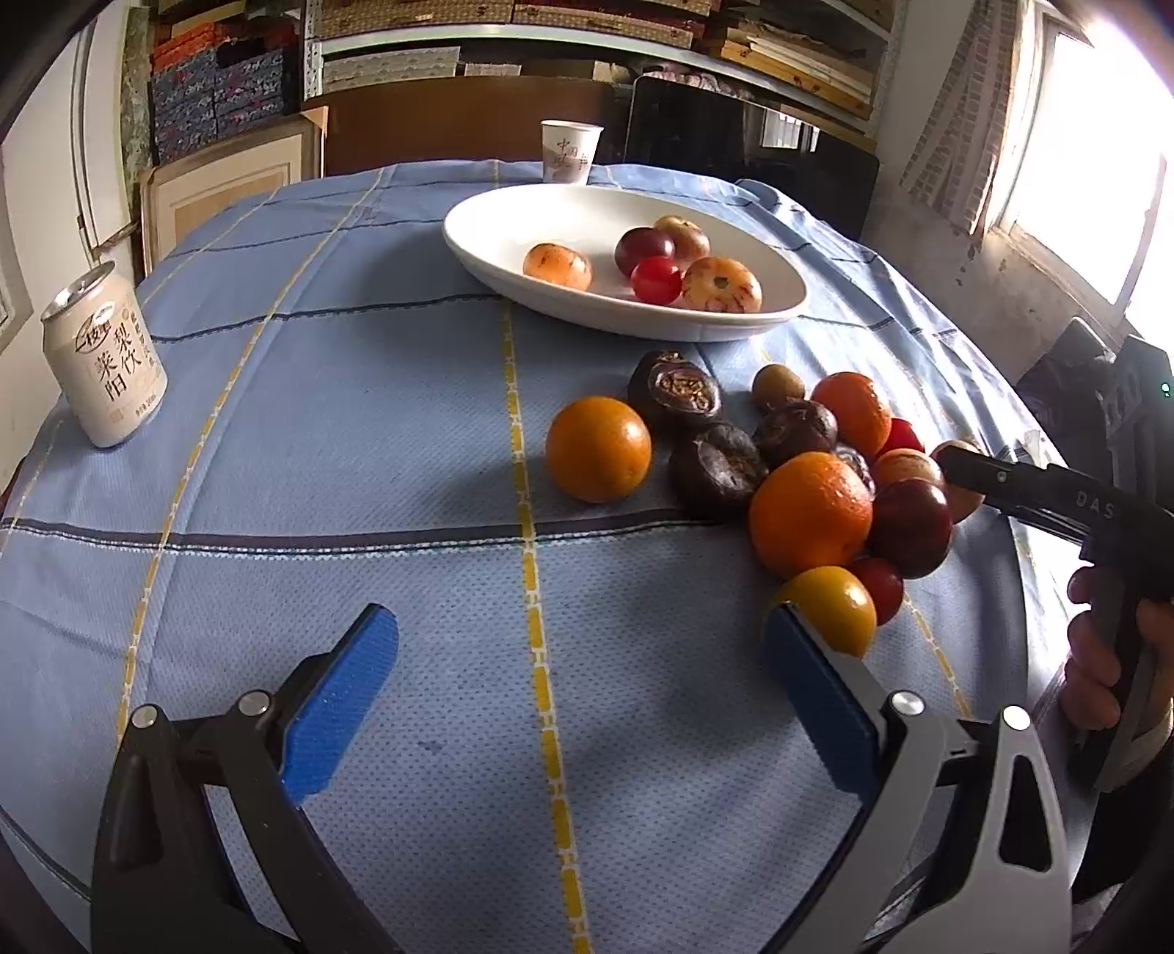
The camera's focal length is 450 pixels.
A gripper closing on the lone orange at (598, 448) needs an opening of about 37mm.
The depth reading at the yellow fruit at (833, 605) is 114mm.
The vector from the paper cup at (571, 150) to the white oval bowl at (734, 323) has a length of 381mm.
